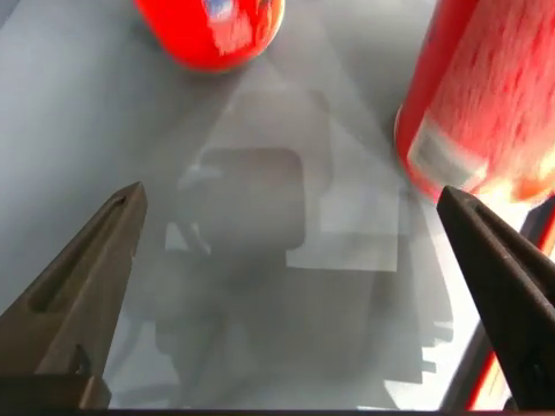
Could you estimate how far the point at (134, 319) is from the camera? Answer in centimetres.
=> 16.8 centimetres
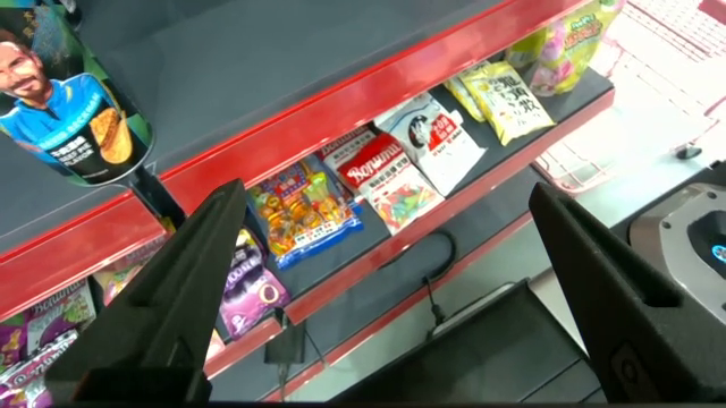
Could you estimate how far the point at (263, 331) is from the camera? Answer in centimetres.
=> 62.8 centimetres
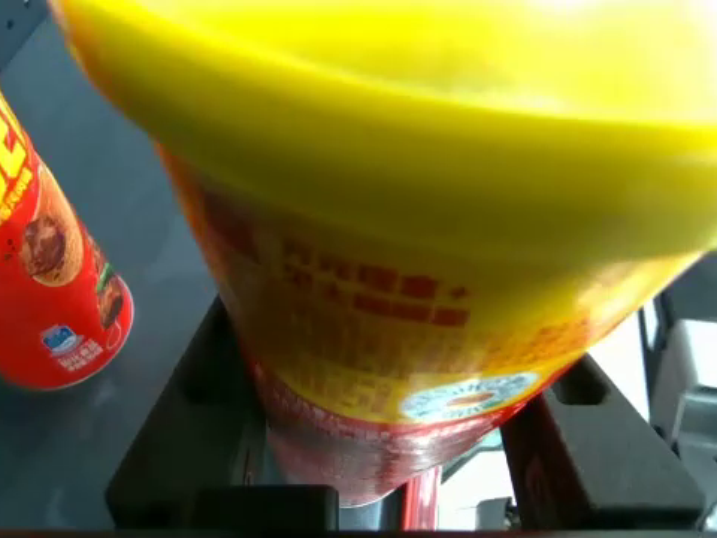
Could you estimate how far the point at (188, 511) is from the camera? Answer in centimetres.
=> 6.0 centimetres
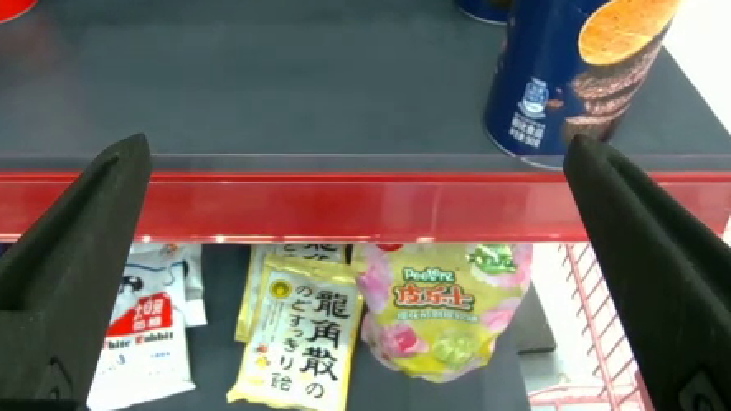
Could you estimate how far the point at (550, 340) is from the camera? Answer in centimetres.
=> 108.1 centimetres
